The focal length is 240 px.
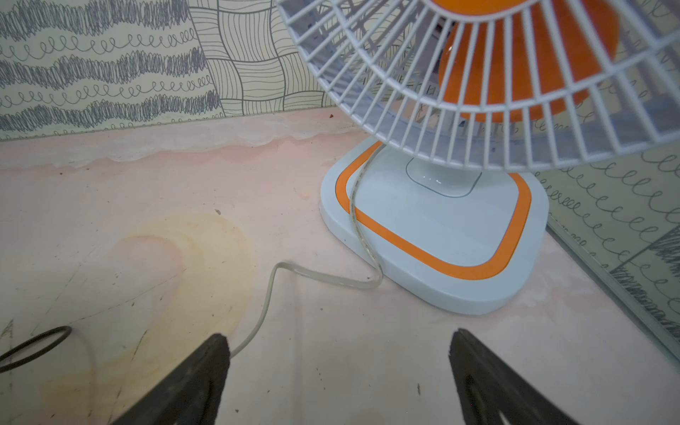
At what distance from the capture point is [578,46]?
0.08m

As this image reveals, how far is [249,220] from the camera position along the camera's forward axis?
23.6cm

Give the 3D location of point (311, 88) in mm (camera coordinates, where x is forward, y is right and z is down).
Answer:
(403, -42, -189)

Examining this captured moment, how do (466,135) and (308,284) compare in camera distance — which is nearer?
(466,135)

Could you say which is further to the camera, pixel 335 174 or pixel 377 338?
pixel 335 174

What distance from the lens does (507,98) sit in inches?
4.05

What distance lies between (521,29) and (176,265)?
26.1cm

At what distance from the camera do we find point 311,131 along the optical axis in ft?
1.14

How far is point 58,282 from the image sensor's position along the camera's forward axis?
0.19 m

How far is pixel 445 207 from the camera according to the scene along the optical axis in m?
0.22

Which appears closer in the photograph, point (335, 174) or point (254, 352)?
point (254, 352)

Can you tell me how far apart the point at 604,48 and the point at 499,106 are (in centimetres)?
3.3

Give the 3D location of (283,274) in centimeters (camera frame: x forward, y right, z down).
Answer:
(19.8, -4.4, 5.2)

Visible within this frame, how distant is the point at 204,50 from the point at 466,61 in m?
0.37

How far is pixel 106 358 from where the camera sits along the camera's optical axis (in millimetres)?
158

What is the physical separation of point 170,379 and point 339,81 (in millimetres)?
147

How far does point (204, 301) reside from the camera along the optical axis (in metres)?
0.18
